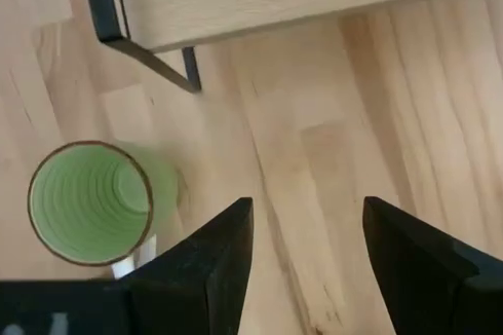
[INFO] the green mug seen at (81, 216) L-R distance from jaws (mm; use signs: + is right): -159
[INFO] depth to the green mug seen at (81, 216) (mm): 246
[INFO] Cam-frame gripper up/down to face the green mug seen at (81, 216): down
